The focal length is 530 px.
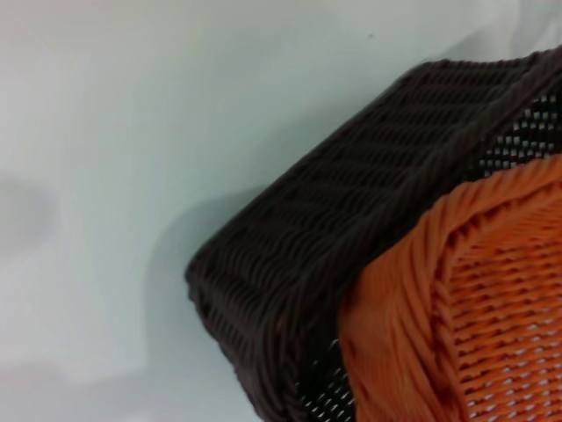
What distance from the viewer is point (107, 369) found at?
0.870 ft

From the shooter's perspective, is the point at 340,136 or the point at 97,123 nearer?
the point at 97,123

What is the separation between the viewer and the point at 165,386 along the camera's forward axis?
0.292m

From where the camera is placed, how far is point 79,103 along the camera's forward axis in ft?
0.717

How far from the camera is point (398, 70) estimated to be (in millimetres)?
353

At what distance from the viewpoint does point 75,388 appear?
256 mm

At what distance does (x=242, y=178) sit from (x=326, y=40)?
92 mm

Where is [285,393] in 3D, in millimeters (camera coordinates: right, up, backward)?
(0, -70, -207)

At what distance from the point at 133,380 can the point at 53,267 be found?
0.264 feet

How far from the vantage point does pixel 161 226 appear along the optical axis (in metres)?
0.262

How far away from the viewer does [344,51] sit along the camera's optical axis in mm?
314

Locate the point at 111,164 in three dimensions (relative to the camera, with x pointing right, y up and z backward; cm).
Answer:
(-7.7, 2.1, -23.6)

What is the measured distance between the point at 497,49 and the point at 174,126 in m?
0.290

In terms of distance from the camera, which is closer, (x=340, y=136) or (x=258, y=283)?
(x=258, y=283)

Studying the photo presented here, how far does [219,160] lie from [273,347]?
11.2 cm

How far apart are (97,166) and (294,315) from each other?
0.354 feet

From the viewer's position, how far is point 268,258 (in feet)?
0.782

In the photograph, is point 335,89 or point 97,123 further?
point 335,89

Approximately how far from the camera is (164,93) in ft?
0.797

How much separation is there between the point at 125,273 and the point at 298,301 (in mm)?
99

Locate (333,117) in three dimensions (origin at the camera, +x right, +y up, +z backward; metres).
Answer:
(0.028, 0.058, -0.323)
